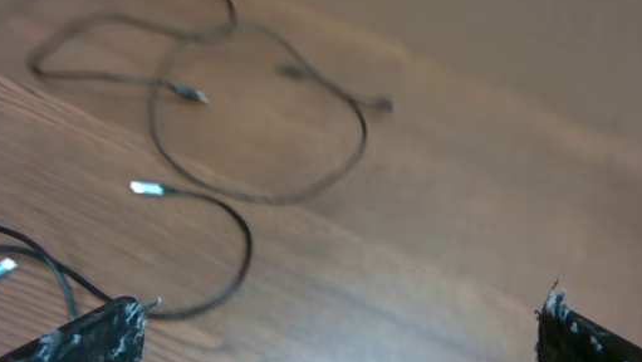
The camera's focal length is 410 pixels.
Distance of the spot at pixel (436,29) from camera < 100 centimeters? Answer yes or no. yes
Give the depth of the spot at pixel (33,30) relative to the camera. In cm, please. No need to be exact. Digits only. 55
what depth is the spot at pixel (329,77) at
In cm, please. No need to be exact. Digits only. 60
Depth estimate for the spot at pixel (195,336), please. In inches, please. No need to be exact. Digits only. 15
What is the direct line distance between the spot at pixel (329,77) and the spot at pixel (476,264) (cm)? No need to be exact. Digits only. 33
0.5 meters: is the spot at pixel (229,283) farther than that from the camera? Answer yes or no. no
